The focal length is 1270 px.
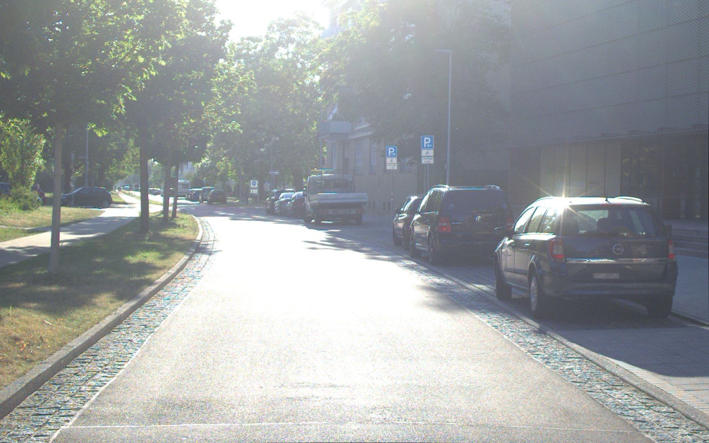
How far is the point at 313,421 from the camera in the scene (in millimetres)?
8534

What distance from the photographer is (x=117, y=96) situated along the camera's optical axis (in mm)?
18828

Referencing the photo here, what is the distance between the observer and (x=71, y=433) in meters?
8.28

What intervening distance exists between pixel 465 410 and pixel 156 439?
2311mm

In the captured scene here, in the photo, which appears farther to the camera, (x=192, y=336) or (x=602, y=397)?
(x=192, y=336)

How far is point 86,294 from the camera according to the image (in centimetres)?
1667

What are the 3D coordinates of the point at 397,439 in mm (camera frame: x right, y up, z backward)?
(287, -1392, -7975)

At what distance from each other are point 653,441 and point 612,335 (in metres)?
5.80

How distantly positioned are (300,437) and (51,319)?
588cm

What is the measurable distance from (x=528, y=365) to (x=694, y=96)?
28.1 metres

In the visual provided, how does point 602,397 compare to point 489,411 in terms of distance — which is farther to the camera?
point 602,397

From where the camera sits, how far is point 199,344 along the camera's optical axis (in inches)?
498

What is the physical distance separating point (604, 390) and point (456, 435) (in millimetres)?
2844

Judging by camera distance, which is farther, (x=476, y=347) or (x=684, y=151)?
(x=684, y=151)

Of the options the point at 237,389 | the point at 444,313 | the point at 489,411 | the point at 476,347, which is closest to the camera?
the point at 489,411

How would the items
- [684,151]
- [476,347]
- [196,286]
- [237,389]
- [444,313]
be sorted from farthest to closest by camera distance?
[684,151] → [196,286] → [444,313] → [476,347] → [237,389]

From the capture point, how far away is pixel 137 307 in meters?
15.7

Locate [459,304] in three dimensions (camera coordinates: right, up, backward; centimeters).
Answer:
(149, -122, -1765)

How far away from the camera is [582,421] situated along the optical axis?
9009 mm

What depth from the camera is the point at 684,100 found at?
38726 mm

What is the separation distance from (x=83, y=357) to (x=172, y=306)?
5.00 meters

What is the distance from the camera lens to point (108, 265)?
2252 centimetres

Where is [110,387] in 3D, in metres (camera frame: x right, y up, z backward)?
(-1.91, -1.34, -9.98)
